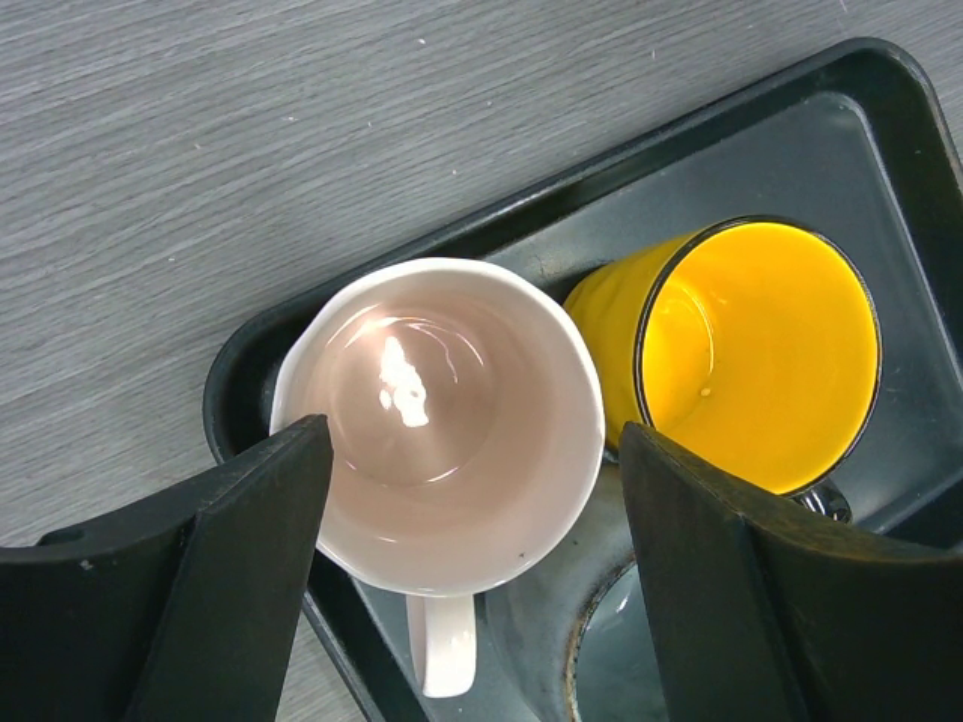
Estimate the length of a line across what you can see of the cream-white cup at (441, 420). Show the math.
Physical span ≈ 8.7 cm
Edges: (348, 569), (529, 283)
Span in pixels = √((529 − 348)² + (569 − 283)²) = 338 px
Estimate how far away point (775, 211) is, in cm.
27.4
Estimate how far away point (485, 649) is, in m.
0.247
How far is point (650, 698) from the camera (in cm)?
21.6
